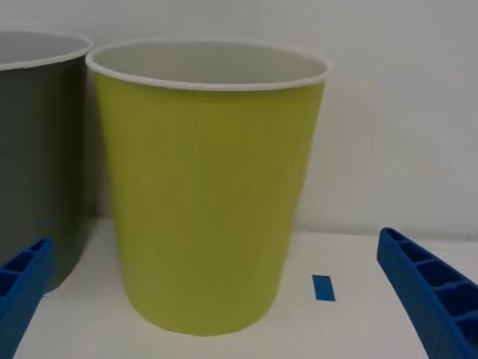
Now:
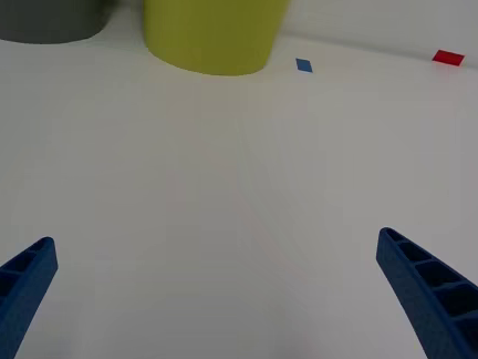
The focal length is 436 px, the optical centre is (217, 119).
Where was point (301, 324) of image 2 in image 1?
out of view
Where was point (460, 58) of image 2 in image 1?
out of view
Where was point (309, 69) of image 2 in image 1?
[329, 294]
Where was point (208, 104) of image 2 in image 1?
out of view
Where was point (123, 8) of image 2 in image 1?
[105, 222]
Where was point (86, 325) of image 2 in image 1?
out of view
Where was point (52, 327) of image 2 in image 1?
out of view
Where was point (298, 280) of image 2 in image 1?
out of view
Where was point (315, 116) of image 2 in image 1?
out of view
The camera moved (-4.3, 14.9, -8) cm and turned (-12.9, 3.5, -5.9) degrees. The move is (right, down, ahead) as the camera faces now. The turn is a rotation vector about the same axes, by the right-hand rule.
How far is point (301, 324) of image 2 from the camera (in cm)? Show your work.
In image 1: out of view, so can't triangulate
Estimated depth ≈ 24.0 cm
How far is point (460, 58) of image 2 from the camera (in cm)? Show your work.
In image 1: out of view, so can't triangulate
Estimated depth ≈ 67.4 cm
